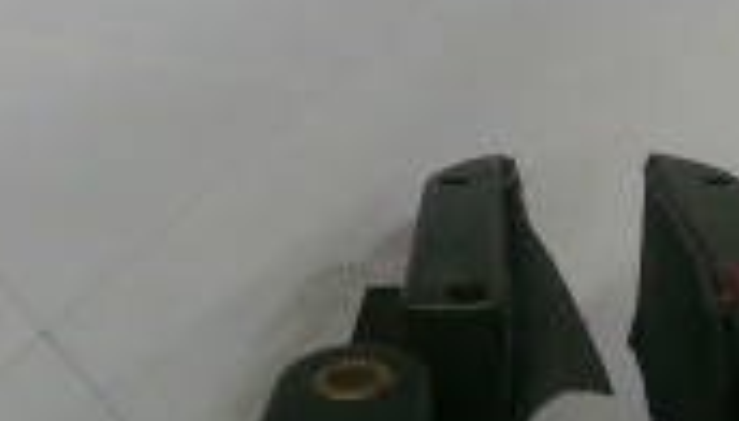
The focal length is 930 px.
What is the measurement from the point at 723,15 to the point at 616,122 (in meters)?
0.024

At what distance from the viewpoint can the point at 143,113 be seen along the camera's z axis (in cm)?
14.9

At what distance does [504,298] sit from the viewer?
83mm

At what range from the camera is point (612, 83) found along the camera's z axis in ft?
0.451

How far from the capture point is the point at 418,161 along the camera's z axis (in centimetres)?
14.0

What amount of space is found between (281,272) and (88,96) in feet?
0.134

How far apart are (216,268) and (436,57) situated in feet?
0.148

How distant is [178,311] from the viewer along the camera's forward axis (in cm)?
14.0

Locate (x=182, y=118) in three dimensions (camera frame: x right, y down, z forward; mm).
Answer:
(-27, -13, 147)

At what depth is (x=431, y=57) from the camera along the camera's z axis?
0.143m

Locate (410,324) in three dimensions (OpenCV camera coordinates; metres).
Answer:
(0.004, 0.010, 0.080)

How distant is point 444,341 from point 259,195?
68mm

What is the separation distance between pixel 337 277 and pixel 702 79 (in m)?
0.062

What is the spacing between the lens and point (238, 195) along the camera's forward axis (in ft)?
0.468

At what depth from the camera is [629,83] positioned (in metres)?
0.137

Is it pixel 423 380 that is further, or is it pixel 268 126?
pixel 268 126

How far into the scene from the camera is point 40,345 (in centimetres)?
14.3

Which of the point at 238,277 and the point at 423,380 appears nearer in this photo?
the point at 423,380

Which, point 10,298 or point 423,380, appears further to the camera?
point 10,298

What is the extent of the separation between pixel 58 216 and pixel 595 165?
8.0cm

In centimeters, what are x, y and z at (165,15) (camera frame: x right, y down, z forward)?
(-3.0, -2.9, 15.2)
